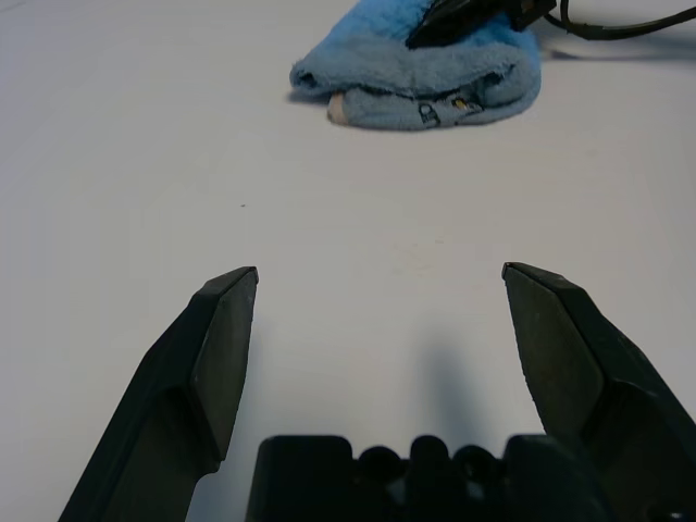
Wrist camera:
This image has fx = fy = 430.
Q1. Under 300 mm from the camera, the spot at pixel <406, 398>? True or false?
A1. True

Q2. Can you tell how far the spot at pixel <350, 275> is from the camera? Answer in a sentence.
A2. In this image, the depth of the spot at pixel <350, 275> is roughly 202 mm.

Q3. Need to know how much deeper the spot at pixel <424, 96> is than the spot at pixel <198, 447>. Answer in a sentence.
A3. Taking the spot at pixel <198, 447> as the reference, the spot at pixel <424, 96> is farther away by 192 mm.

